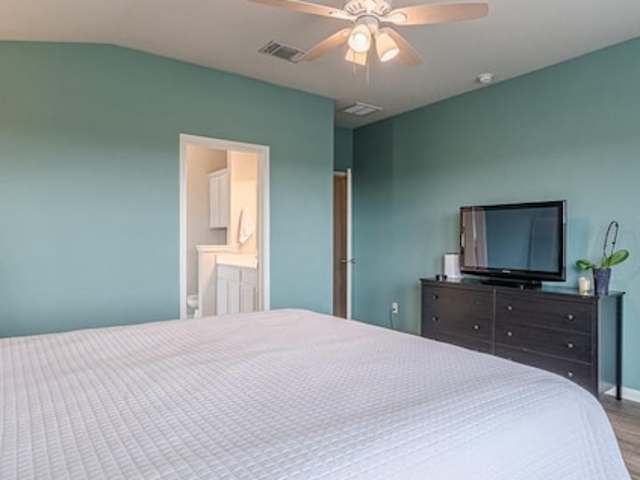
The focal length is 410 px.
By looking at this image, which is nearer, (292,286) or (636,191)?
(636,191)

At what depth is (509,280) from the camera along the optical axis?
3406mm

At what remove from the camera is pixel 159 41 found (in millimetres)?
3246

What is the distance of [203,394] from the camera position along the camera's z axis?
48.0 inches

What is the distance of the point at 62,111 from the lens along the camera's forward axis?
3228mm

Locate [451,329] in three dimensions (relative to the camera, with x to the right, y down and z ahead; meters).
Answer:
(1.22, 0.82, 3.67)

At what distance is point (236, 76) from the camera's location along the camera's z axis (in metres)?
3.87

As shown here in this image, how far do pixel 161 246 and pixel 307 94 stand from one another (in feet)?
6.69

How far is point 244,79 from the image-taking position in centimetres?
391

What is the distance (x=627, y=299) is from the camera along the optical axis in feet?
9.30

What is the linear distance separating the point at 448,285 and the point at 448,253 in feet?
2.05

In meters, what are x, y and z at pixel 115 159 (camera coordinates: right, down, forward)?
(-1.54, -0.62, 3.40)

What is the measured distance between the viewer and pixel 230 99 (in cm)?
385

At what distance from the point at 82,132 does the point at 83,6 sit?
2.95 feet

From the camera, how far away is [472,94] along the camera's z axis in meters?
4.01

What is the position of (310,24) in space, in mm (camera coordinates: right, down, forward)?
(-44, -1435, 2797)

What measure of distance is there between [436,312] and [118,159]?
2.99 meters

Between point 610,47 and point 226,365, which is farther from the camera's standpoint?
point 610,47

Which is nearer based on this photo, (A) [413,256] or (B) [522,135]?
(B) [522,135]

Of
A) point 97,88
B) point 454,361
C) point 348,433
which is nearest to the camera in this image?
point 348,433

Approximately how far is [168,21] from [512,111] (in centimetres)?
290

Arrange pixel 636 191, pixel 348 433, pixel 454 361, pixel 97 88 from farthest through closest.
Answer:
pixel 97 88
pixel 636 191
pixel 454 361
pixel 348 433

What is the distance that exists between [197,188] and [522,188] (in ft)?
14.2
